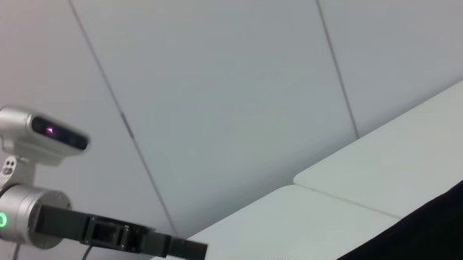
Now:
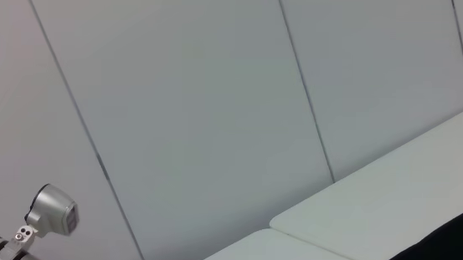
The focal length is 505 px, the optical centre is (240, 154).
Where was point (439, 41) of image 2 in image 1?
out of view
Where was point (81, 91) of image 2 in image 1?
[103, 49]
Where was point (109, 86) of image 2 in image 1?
[130, 43]
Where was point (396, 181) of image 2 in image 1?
[422, 136]
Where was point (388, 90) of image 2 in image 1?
[414, 44]
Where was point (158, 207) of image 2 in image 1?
[182, 165]
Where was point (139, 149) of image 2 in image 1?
[162, 107]
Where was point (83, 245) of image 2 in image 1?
[110, 202]
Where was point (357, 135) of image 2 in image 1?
[381, 92]
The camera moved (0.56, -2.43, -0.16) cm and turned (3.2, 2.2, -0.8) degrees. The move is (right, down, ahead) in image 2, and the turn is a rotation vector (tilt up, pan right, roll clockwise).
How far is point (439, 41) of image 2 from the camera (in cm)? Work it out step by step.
Match in image 1: out of view, so can't triangulate
Estimated depth ≈ 103.0 cm
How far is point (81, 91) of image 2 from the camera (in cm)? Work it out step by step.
Match in image 1: (103, 49)
Lens distortion: small
With the camera's turn undone = (103, 49) rotated by (-3.2, -2.2, 0.8) degrees = (85, 75)
Disparity in y = 75 - 91 = -16 px
Pixels from centre = 75 - 154 = -79 px
Depth = (focal length × move down - pixels from centre × move ahead) / disparity = (505 × (-2.43) - (-79) × (-0.16)) / (-16) = (-1227.15 - 12.64) / (-16) = -1239.79 / (-16) = 77.5 cm
